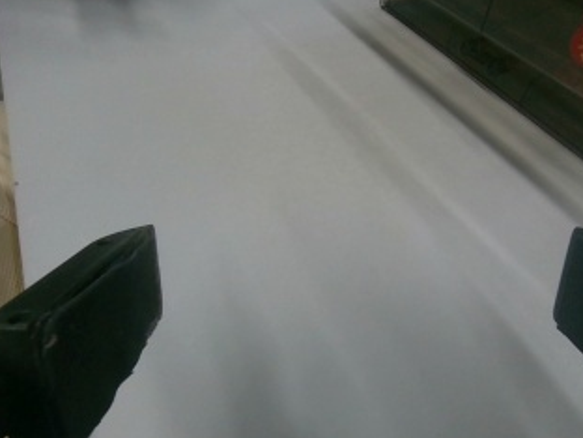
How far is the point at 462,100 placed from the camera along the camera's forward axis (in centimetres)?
25.6

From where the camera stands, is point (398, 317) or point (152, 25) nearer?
point (398, 317)

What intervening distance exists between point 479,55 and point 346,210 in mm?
155

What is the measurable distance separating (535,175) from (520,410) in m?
0.130

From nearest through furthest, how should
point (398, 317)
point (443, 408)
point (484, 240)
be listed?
point (443, 408)
point (398, 317)
point (484, 240)

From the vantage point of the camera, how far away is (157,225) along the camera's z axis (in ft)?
0.642

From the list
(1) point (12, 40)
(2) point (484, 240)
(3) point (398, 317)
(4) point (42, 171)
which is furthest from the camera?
(1) point (12, 40)

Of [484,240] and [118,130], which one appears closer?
[484,240]

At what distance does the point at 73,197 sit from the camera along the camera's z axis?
0.206 m

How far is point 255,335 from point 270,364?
1.3 centimetres

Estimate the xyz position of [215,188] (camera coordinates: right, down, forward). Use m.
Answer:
(-0.038, -0.016, 0.210)

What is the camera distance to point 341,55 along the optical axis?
0.935 ft

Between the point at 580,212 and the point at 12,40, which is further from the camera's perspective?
the point at 12,40

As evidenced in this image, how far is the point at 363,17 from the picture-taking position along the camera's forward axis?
1.045 feet

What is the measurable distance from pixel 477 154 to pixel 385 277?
0.102 m

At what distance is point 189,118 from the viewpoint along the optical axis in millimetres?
242

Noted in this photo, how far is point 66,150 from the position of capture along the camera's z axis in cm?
22.5

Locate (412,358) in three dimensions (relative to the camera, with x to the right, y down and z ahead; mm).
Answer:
(48, 55, 157)

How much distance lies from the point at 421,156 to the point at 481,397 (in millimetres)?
128

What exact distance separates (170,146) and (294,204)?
3.11 inches

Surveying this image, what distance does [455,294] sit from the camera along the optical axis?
0.173 metres

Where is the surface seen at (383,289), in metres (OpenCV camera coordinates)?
(0.041, 0.031, 0.175)

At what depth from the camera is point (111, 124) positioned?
23.8 cm
